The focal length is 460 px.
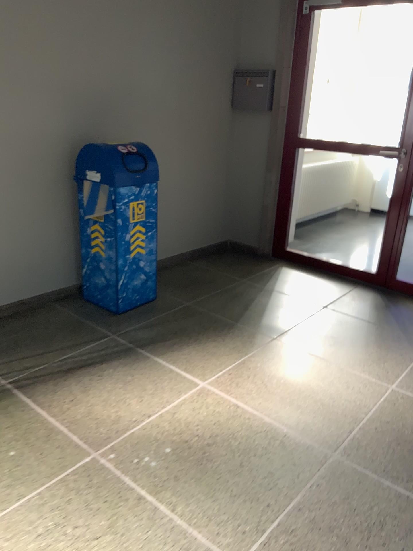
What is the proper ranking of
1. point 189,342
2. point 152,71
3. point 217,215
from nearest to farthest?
1. point 189,342
2. point 152,71
3. point 217,215

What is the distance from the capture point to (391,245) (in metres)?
3.61

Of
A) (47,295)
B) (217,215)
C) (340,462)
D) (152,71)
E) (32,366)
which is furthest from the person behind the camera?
(217,215)

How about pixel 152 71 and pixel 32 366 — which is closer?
pixel 32 366

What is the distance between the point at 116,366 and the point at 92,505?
0.93 m

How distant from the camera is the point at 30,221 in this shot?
116 inches

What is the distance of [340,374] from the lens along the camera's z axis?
2531 mm

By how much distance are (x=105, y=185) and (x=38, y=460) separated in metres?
1.59

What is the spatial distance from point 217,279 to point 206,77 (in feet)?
5.55

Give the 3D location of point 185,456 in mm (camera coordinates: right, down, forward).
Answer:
(-92, 748, 1898)

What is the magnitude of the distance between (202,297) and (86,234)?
944 mm

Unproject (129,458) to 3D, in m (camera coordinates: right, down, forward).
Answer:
(-0.32, 0.75, 1.87)

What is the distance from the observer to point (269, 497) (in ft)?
5.64

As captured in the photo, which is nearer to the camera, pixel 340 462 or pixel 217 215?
pixel 340 462

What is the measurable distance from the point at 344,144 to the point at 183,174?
1350 mm

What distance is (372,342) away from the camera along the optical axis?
2.90 metres

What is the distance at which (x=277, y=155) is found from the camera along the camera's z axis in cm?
405

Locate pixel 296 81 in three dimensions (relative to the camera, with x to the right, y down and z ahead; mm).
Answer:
(750, -1610, 3877)

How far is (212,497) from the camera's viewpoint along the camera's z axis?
1708mm

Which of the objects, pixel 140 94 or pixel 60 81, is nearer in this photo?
pixel 60 81

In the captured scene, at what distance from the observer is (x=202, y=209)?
168 inches

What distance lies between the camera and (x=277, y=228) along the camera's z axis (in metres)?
4.25

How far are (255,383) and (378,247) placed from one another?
194cm
